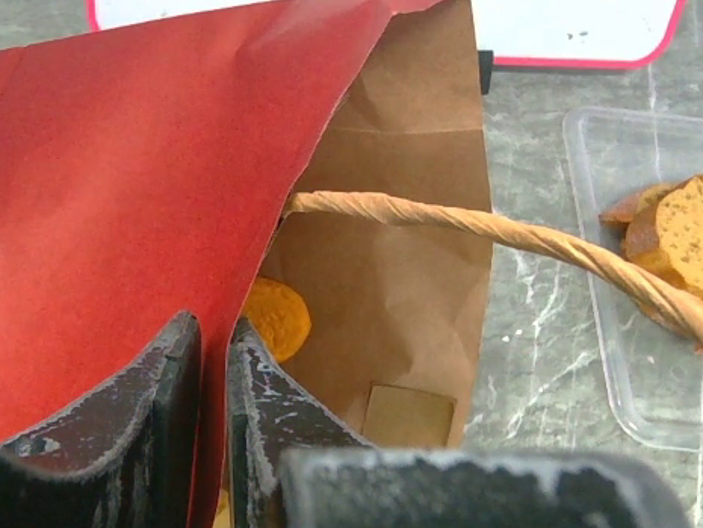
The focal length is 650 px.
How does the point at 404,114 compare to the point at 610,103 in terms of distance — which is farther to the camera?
the point at 610,103

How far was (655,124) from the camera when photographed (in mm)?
537

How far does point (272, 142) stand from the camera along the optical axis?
0.17m

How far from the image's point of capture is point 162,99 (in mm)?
204

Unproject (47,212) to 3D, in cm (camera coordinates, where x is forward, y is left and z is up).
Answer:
(20.2, 10.0, 1.7)

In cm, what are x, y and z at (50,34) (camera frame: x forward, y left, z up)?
(44.9, 22.2, 17.1)

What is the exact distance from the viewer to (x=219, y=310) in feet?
0.48

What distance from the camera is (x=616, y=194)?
49.8 centimetres

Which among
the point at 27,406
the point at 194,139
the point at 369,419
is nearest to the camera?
the point at 27,406

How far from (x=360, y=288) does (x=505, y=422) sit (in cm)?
15.2

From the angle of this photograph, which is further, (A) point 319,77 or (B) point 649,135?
(B) point 649,135

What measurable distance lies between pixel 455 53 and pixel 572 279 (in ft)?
0.84

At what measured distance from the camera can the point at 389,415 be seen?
0.31m

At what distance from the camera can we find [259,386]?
0.318 ft

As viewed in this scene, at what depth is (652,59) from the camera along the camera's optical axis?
52.3 cm

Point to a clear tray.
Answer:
[628, 382]

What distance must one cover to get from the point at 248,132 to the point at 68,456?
0.416 feet

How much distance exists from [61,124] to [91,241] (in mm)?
61
